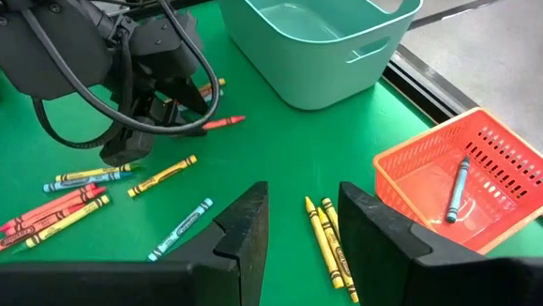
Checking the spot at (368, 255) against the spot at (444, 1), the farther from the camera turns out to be the spot at (444, 1).
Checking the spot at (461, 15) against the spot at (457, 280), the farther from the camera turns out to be the spot at (461, 15).
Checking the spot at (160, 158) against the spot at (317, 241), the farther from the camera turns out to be the spot at (160, 158).
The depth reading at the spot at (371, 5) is 41cm.
